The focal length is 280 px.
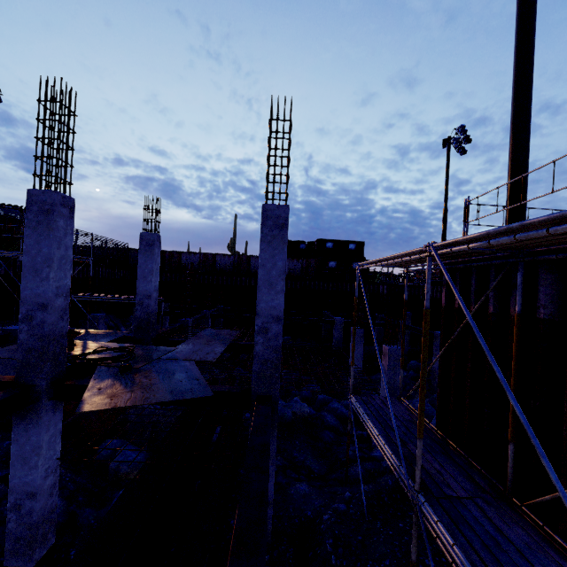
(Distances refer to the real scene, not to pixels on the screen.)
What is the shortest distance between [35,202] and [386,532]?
1023 cm

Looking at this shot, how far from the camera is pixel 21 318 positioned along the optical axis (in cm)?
602

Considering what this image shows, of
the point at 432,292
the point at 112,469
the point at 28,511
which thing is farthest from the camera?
the point at 432,292

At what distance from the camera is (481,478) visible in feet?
16.2

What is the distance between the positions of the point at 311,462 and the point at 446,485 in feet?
20.0

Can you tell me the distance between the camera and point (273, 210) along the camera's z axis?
6168 millimetres

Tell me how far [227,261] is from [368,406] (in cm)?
2751

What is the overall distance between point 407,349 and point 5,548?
21.7m

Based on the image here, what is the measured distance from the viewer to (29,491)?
6012 mm

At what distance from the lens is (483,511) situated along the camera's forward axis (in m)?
4.24

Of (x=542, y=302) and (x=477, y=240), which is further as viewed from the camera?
(x=542, y=302)

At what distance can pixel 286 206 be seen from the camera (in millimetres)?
6176

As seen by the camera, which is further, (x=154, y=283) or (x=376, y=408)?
(x=154, y=283)

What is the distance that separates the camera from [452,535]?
149 inches

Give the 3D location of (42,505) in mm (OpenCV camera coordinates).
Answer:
(-5246, 4841, 6184)

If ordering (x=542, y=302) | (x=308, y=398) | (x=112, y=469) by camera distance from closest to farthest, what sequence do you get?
(x=542, y=302) → (x=112, y=469) → (x=308, y=398)

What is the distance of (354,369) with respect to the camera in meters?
16.2

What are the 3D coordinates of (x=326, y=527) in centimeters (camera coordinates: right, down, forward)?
(95, 540, 628)

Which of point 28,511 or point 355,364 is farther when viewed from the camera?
point 355,364

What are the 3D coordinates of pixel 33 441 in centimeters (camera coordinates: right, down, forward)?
(-531, 336, 602)

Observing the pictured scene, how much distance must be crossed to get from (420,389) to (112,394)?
574 cm

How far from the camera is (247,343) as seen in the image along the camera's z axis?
1134cm

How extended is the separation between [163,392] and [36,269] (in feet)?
12.4
